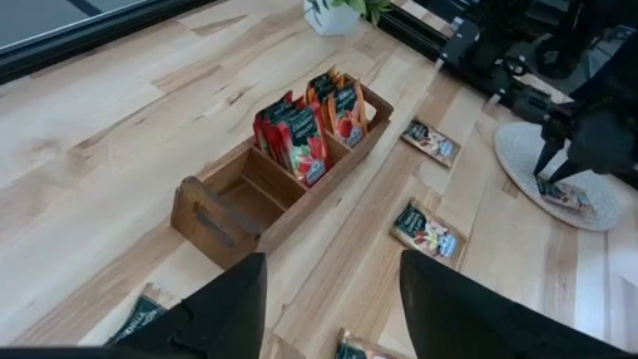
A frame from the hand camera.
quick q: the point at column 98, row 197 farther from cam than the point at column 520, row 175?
No

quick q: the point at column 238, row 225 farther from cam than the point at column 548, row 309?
No

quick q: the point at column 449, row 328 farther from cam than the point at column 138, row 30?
No

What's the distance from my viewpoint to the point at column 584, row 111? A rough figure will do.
Approx. 49 cm

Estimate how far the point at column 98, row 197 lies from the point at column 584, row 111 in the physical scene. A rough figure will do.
Approx. 53 cm

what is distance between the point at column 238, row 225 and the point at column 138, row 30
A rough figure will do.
Approx. 32 cm

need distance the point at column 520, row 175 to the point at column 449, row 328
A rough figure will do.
Approx. 54 cm

